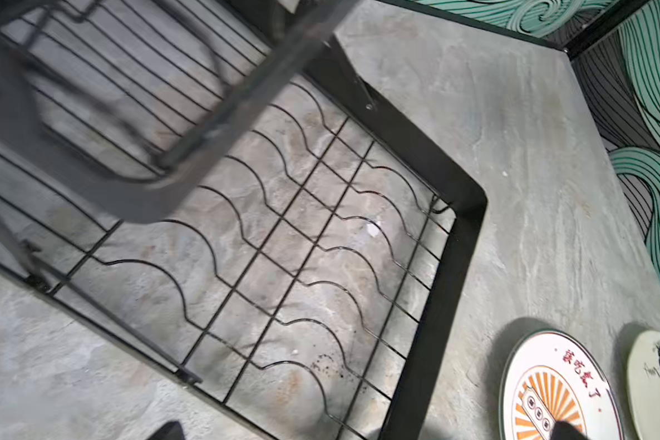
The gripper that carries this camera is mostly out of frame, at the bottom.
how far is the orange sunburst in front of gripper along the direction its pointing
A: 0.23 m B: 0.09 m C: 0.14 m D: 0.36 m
A
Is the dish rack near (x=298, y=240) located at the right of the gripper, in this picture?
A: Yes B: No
B
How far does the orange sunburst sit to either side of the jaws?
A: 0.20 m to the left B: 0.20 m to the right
B
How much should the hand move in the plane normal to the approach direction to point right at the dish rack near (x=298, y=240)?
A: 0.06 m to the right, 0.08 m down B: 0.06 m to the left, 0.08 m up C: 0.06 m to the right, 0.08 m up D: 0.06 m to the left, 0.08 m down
D
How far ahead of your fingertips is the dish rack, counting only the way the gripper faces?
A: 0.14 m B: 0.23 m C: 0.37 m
B
